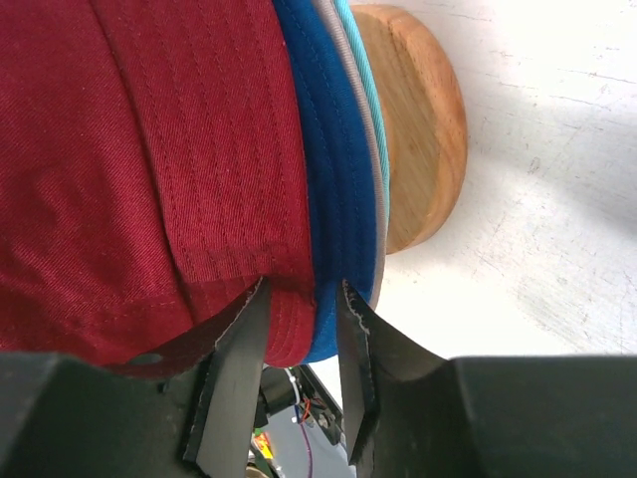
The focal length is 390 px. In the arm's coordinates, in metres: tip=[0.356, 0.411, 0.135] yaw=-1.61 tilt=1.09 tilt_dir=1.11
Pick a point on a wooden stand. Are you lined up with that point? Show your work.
Wooden stand: pixel (416, 84)
Where the gripper would land if it went straight down: (302, 288)
Offset right in the picture ≈ -0.041 m (measured parallel to the ground, though from here the point appears right of the landing spot)
Offset up in the picture ≈ 0.063 m
Picture right, in the arm's axes = (cos(yaw), sin(yaw)) = (cos(-1.61), sin(-1.61)) = (-0.039, -0.999)
Picture up, in the arm's axes = (-sin(yaw), cos(yaw)) = (0.999, -0.039)
Move = offset right × picture right + offset up × picture up = -0.041 × (-0.039, -0.999) + 0.063 × (0.999, -0.039) = (0.065, 0.039) m
Goal = tip + move = (0.356, 0.411) + (0.065, 0.039) = (0.421, 0.450) m
Distance to move = √(0.065² + 0.039²) = 0.076 m
Lined up (within 0.02 m)? 0.076 ≥ 0.02, so no
